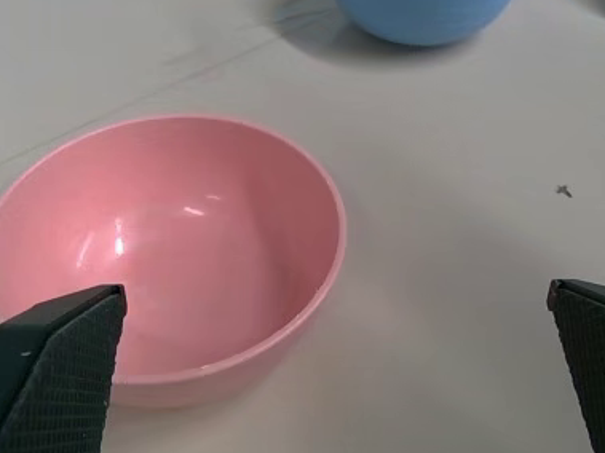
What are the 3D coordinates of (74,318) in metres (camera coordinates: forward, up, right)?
(0.082, -0.012, -0.030)

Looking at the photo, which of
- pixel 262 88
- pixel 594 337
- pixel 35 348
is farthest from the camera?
pixel 262 88

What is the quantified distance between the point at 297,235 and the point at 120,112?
17.1 cm

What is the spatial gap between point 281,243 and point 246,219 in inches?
0.87

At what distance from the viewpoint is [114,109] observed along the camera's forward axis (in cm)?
38.5

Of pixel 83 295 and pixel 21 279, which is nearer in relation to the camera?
pixel 83 295

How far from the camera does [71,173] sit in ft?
0.877

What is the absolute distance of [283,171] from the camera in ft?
0.906

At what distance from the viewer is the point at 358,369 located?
0.842ft

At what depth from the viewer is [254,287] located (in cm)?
27.1

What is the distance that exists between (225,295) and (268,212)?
0.139 feet

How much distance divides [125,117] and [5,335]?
0.321 metres

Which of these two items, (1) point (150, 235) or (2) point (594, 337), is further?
(1) point (150, 235)

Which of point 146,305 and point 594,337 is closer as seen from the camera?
point 594,337

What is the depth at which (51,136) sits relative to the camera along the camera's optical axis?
36.5 centimetres

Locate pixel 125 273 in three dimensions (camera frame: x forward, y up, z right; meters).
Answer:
(0.272, -0.021, -0.077)

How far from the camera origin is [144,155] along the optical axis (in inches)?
11.15

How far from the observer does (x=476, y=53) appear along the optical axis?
1.381 ft

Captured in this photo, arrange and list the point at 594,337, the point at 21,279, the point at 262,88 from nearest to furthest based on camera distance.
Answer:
the point at 594,337 < the point at 21,279 < the point at 262,88

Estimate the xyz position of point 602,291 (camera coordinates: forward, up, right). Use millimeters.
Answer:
(94, -10, 44)

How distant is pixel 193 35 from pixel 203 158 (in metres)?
0.189

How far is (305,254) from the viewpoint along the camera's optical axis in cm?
26.7

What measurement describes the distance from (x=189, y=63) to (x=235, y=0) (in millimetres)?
89
